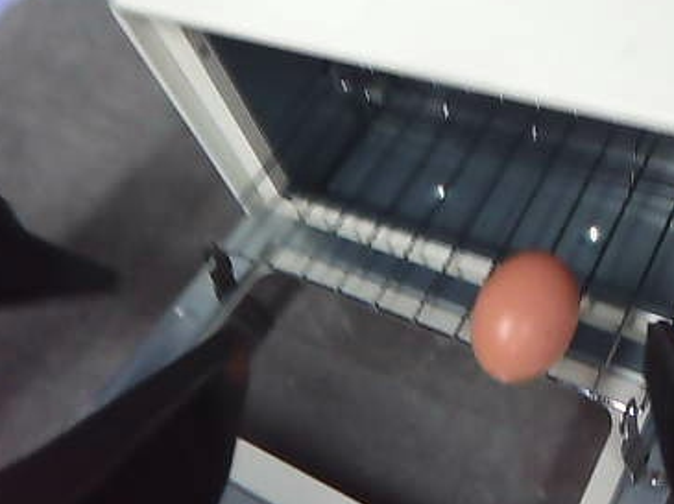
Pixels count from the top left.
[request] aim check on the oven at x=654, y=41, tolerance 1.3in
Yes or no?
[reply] no
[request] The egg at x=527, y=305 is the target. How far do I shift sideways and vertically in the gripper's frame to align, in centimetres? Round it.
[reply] 4cm right, 12cm down
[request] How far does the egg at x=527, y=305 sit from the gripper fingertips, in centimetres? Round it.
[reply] approx. 24cm
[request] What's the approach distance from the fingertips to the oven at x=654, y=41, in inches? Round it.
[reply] approx. 7in
